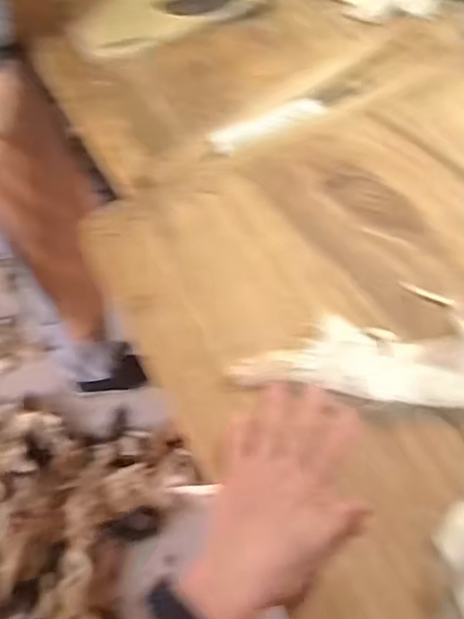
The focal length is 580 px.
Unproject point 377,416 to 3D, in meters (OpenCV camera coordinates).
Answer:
(0.129, 0.092, 0.523)

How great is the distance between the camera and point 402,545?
481mm

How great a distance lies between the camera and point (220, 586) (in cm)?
41.3

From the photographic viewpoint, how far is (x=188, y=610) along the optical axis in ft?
1.319

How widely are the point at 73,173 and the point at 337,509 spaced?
0.795 meters

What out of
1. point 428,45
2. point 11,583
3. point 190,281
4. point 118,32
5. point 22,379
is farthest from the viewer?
point 22,379

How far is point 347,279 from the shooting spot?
0.599 meters

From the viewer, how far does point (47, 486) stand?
1.493 meters

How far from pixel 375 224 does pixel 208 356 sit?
0.234 meters

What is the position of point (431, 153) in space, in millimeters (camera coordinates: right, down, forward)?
(238, -186, 663)

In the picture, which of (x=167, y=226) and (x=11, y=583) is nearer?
(x=167, y=226)

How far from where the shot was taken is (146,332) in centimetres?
58.9

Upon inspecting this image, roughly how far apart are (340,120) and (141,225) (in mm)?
277

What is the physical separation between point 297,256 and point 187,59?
1.316 ft

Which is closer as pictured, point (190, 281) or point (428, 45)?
point (190, 281)

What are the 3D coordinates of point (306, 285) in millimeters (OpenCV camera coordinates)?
(77, -26, 599)

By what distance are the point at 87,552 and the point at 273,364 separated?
1.061 metres

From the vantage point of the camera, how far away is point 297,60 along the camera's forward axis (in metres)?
0.801

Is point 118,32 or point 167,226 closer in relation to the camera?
point 167,226

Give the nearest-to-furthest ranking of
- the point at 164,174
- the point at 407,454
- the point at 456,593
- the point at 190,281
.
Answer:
the point at 456,593
the point at 407,454
the point at 190,281
the point at 164,174

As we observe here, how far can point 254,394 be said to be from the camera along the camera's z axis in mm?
538

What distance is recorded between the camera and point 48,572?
4.585ft

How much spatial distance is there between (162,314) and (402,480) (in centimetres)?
26.3
